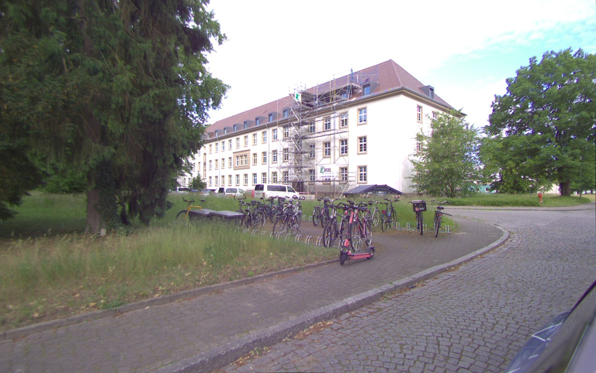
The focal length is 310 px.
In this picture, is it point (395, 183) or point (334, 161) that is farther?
point (334, 161)

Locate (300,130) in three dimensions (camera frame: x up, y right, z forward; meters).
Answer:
(7.52, 1.01, 46.18)

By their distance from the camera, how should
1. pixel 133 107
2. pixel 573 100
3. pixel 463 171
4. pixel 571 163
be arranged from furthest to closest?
pixel 573 100 > pixel 571 163 > pixel 463 171 > pixel 133 107

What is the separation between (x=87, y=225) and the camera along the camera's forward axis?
333 inches

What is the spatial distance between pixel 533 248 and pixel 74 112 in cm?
1103

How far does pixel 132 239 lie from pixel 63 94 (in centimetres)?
353

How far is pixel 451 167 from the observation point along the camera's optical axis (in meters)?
28.8

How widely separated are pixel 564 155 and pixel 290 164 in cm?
3285

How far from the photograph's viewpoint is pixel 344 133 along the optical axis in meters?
39.9

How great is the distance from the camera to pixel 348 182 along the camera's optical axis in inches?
1501

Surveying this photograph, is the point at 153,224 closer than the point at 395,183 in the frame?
Yes

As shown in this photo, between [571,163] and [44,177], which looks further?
[571,163]

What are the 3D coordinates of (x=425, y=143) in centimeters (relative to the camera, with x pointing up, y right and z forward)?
(386, 1324, 3110)

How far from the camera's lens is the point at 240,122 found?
2591 inches

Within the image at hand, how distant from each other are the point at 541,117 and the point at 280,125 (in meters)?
32.0

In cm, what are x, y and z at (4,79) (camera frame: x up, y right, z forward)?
(167, -485, 517)

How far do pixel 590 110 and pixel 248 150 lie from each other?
47.6 metres

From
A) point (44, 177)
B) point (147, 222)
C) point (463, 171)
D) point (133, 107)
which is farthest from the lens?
point (463, 171)

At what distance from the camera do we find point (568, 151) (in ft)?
112

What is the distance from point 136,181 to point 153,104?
3.60 m

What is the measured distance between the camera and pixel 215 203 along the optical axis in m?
17.8

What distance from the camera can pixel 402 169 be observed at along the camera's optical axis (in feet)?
111

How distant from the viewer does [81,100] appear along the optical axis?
19.2ft
